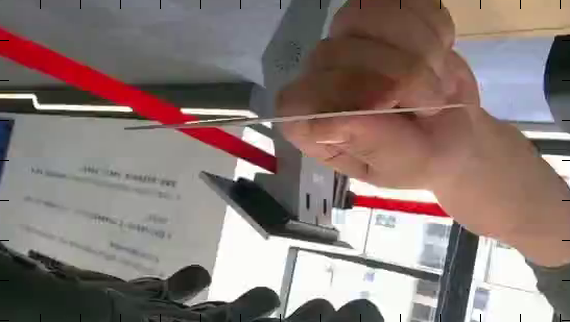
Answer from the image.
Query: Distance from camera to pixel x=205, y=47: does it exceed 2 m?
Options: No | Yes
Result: Yes
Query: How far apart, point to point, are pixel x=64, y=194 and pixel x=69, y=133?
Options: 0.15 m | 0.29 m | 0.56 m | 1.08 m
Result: 0.56 m
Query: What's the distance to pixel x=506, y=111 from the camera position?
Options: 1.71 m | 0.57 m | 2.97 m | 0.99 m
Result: 2.97 m
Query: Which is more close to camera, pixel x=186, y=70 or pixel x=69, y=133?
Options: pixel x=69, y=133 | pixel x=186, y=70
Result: pixel x=186, y=70
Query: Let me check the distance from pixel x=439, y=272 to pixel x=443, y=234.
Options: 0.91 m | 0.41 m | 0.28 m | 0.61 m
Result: 0.28 m
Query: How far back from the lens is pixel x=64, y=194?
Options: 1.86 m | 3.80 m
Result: 3.80 m
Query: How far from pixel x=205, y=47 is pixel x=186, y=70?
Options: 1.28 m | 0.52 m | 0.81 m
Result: 0.52 m
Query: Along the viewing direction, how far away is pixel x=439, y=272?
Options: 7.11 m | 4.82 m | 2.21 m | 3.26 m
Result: 3.26 m
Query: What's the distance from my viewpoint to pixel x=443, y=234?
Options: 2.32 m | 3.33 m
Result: 3.33 m
